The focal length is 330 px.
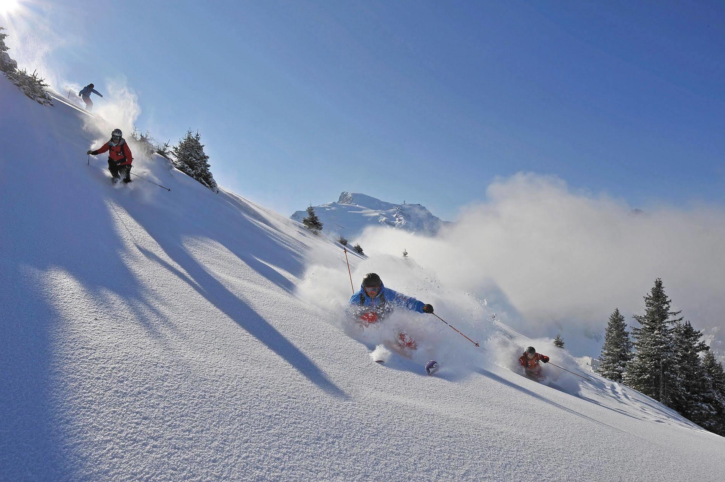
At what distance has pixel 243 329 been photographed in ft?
10.8

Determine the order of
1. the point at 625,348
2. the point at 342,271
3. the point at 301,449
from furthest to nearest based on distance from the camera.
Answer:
the point at 625,348 → the point at 342,271 → the point at 301,449

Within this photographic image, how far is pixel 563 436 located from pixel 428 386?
3.64ft

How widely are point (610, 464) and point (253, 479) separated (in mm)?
2380

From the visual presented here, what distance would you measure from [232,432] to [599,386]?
13.1 meters

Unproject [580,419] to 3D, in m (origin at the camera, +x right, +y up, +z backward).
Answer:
(2.07, -1.70, -3.20)

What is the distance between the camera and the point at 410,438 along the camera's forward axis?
81.1 inches

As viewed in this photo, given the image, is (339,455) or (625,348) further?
(625,348)

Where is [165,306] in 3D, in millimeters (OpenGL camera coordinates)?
(-1965, -650, -3214)

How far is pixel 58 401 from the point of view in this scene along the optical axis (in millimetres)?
1600

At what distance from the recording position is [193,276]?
14.9 feet

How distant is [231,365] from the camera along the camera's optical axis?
8.10 feet

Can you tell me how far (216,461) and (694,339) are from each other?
112 feet

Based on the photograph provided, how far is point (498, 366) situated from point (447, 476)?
4347 millimetres

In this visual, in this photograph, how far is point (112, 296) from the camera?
117 inches

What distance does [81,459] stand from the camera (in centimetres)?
134

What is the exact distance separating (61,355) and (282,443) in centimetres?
147

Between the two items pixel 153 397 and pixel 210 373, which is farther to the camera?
pixel 210 373

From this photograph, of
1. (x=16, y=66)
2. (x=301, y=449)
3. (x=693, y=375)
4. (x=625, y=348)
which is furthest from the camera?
(x=625, y=348)

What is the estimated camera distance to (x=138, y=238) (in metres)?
5.24

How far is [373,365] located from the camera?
341 cm

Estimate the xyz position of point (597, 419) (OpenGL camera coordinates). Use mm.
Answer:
(2513, -1914, -3610)

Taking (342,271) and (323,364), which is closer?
(323,364)
